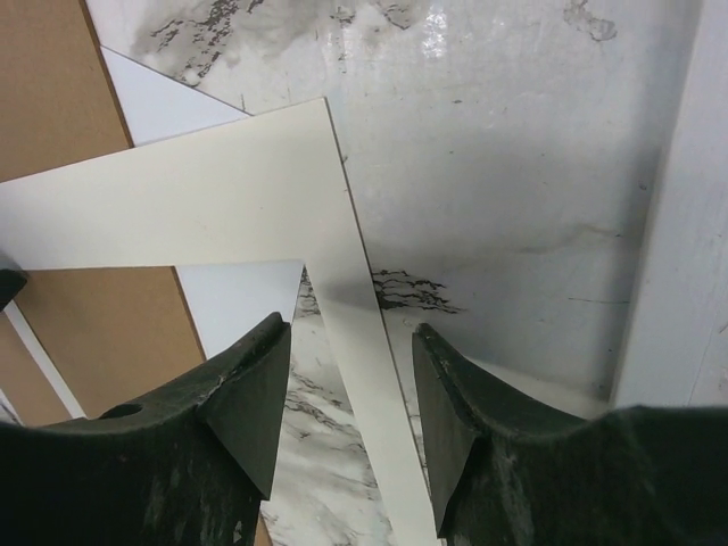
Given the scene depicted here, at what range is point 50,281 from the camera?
0.260 m

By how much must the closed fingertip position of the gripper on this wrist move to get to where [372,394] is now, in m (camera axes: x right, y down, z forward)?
(0.008, 0.027, 0.028)

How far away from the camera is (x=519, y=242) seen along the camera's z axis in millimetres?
121

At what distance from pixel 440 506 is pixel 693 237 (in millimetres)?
84

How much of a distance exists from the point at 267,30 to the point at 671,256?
0.122 meters

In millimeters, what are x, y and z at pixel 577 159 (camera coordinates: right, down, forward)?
(50, -28, 106)

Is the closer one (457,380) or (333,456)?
(457,380)

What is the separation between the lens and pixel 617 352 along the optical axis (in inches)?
4.85

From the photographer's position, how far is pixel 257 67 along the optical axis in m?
0.133

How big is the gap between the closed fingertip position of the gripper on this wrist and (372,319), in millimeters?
13

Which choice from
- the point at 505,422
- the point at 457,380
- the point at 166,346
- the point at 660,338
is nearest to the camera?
the point at 505,422

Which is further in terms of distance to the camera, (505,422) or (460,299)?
(460,299)

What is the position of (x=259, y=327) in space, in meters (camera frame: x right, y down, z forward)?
(-0.033, 0.016, 0.139)

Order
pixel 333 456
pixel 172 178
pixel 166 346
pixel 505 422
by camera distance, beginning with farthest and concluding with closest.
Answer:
pixel 166 346 > pixel 333 456 > pixel 172 178 > pixel 505 422

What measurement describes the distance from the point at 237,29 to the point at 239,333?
12.1cm

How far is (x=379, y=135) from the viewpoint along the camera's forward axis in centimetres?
12.6

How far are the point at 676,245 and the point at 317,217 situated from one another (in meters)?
0.101

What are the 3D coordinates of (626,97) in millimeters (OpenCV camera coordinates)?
(56, -39, 95)

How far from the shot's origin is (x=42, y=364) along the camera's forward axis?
1.077ft

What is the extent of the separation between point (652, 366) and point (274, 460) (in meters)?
0.114

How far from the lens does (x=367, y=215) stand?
0.140 metres

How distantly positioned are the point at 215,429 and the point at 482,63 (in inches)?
3.90

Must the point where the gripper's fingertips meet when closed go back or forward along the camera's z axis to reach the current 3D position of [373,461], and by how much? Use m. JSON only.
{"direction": "forward", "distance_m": 0.049}

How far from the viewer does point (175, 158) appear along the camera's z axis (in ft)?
0.547

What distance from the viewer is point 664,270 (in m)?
0.108

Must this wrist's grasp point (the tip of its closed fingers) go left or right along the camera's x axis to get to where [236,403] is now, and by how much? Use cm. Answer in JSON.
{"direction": "left", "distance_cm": 2.2}

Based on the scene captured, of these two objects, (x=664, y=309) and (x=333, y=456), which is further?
(x=333, y=456)
